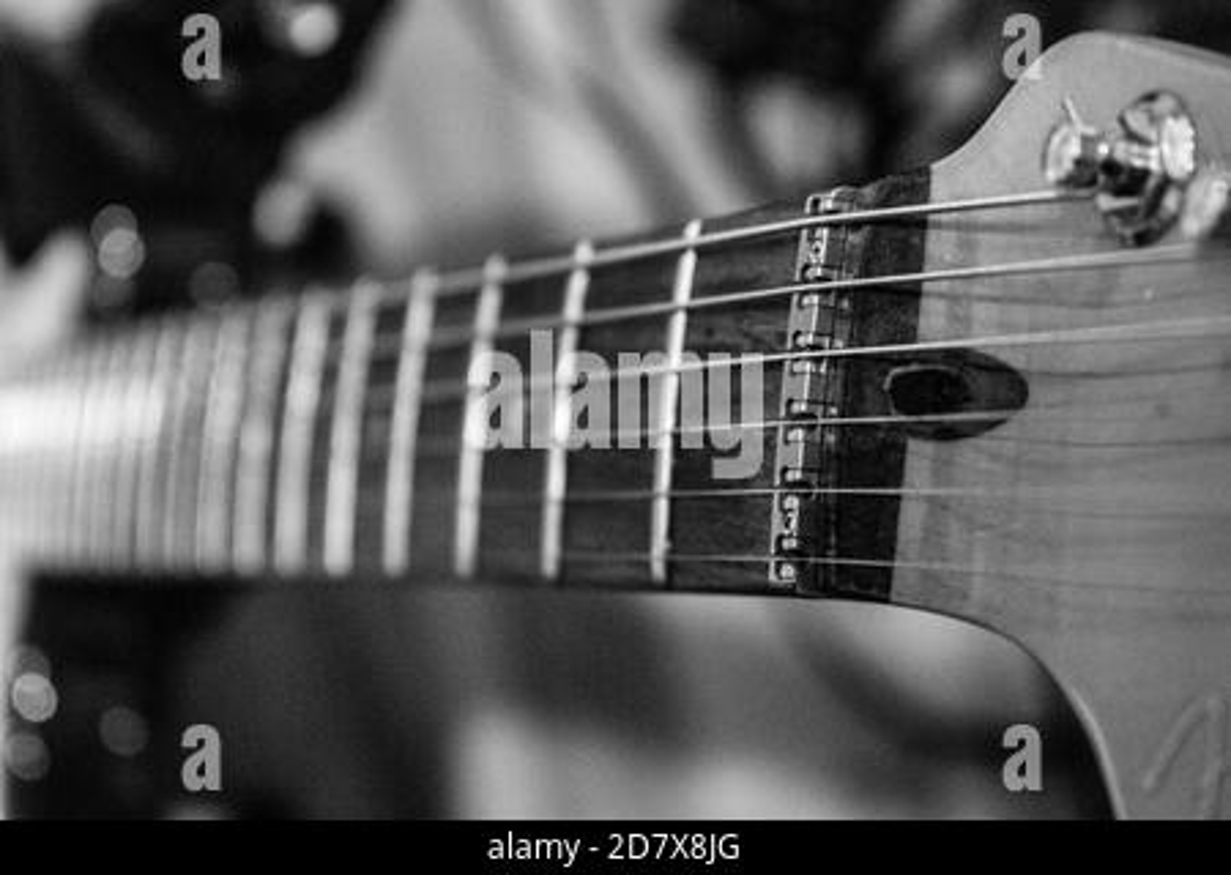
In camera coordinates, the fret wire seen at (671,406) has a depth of 297 millimetres.
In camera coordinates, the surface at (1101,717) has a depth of 266 millimetres.
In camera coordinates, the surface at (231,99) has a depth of 405 millimetres.
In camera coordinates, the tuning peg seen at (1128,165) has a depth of 255 millimetres.
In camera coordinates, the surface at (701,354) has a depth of 294 millimetres.
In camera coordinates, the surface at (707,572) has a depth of 290 millimetres.
